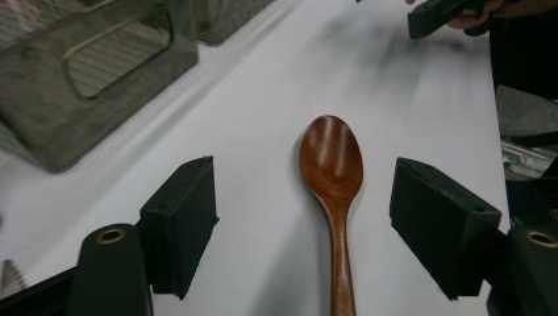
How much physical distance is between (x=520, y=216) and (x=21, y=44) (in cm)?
40.8

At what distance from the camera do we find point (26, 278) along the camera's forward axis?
0.445 feet

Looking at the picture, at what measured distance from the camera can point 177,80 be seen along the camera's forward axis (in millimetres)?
238

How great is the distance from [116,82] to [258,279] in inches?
5.92

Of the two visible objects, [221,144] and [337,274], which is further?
[221,144]

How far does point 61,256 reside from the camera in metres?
0.14

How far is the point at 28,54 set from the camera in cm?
13.0

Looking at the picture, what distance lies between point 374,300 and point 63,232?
6.56 inches

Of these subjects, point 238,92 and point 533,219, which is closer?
point 238,92

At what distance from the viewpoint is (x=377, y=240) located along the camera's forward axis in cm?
16.6

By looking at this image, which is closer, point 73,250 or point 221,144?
point 73,250

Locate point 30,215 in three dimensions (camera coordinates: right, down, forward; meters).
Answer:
(-0.136, 0.031, 0.155)

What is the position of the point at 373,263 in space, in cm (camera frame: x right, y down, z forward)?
(5.2, 5.8, 15.7)

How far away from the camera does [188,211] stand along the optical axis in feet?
0.25

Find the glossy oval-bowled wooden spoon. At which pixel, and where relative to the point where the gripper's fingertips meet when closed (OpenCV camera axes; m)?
(332,171), offset (0.023, 0.001, 0.059)

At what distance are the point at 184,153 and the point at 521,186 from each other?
0.36 metres

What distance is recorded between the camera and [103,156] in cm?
18.4

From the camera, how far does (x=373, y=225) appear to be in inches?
6.76
